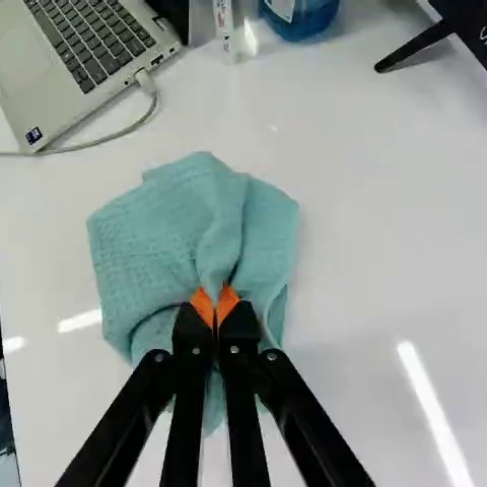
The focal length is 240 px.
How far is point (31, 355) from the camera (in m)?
0.224
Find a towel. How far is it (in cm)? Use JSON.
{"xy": [168, 238], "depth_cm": 17.5}
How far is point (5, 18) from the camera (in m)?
0.331
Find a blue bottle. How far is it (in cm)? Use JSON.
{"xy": [301, 16], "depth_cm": 23.4}
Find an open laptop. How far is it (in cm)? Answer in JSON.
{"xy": [93, 51], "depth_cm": 28.7}
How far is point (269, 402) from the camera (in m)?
0.121
